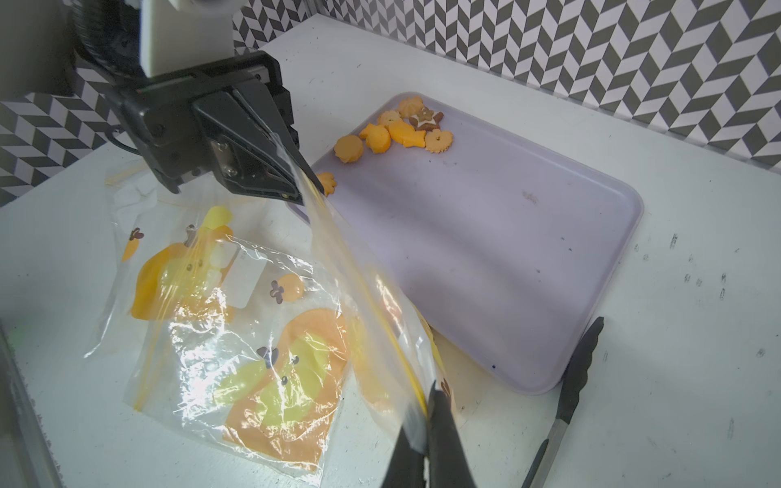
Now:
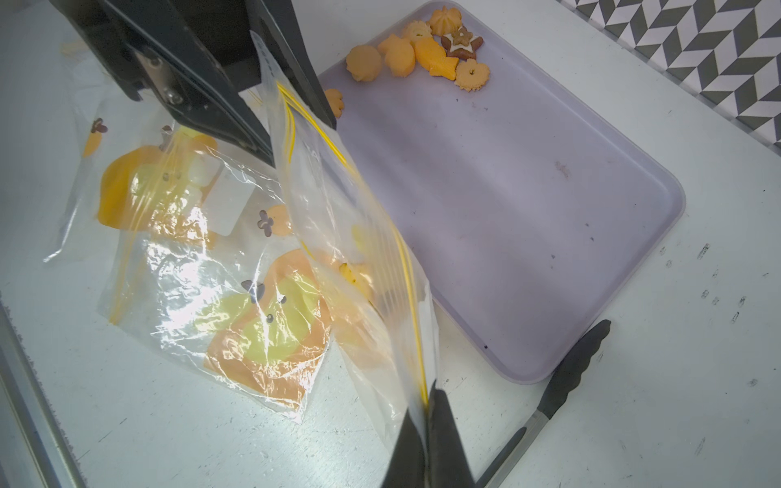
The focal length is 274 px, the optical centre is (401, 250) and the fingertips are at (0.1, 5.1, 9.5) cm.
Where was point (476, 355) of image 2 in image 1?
[487, 377]
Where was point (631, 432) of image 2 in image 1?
[654, 424]
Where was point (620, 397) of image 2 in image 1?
[634, 389]
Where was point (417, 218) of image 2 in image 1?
[412, 261]
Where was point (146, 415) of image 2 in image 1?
out of view
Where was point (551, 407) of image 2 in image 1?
[567, 411]
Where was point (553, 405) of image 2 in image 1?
[568, 408]
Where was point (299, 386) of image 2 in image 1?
[316, 446]
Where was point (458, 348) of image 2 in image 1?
[468, 375]
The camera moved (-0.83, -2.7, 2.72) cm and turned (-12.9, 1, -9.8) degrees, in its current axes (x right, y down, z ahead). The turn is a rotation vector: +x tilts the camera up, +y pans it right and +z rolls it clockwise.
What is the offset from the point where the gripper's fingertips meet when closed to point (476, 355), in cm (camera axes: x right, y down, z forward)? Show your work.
Same point in image 1: (487, 377)
Lens distortion: small
Corrected for the turn = (487, 377) rotated by (12.9, -1, 9.8) degrees = (459, 319)
Shift in y = 319 − 355 = -36 px
Pixels from centre = 319 − 250 = 69 px
Depth = (focal length × move down − pixels from centre × move ahead) / shift = (274 × (-2.7) − 69 × 2.72) / (-36) = (-739.8 − 187.68) / (-36) = -927.48 / (-36) = 25.8 cm
Right of the camera ≈ 7.1 cm
Down from the camera ≈ 9.2 cm
From the fingertips = (right, down, depth) − fingertips = (7.1, 9.2, 25.8) − (0.1, 5.1, 9.5) = (7.0, 4.1, 16.3) cm
Between the fingers? no
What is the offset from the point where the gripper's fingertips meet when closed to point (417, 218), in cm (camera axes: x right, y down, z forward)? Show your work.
Same point in image 1: (412, 261)
Lens distortion: small, but non-square pixels can throw off triangulation
Depth ≈ 28.8 cm
Right of the camera ≈ 1.7 cm
Down from the camera ≈ -3.1 cm
From the fingertips = (right, down, depth) − fingertips = (1.7, -3.1, 28.8) − (0.1, 5.1, 9.5) = (1.6, -8.2, 19.3) cm
Between the fingers? no
